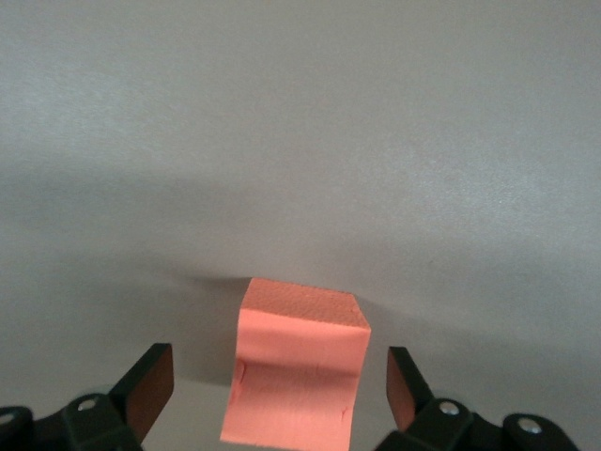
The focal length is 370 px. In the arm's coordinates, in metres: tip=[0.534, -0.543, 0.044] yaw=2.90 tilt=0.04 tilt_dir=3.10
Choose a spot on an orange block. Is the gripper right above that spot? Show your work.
Orange block: at (296, 376)
Spot straight below the gripper: (280, 367)
Error right in the image: about 0.006 m
Error up in the image: about 0.005 m (measured in the arm's xy plane; from this camera angle, the point appears below the landing spot)
Image right, in the arm's axes = (cos(yaw), sin(yaw)) = (cos(2.90), sin(2.90)) = (-0.971, 0.239)
Image up, in the arm's axes = (-sin(yaw), cos(yaw)) = (-0.239, -0.971)
Move = error right * image right + error up * image up = 0.006 * (-0.971, 0.239) + 0.005 * (-0.239, -0.971) = (-0.007, -0.003) m
Target = tip + move = (0.534, -0.543) + (-0.007, -0.003) = (0.527, -0.546) m
Length of the move = sqrt((-0.007)^2 + (-0.003)^2) = 0.008 m
Lined up (within 0.02 m)? 0.008 < 0.02, so yes
